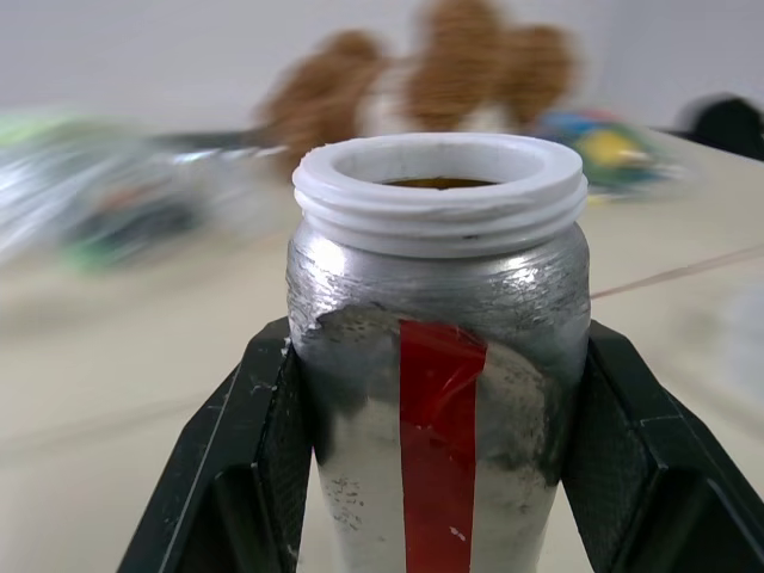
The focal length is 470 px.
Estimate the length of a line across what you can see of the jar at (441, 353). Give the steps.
Physical size: about 4.3 cm
Opposite edges: (297, 353), (584, 353)
Apparent size = 584 - 297 = 287 px
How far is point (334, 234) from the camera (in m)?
0.062
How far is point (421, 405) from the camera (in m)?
0.066
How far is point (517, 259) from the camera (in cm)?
6.0
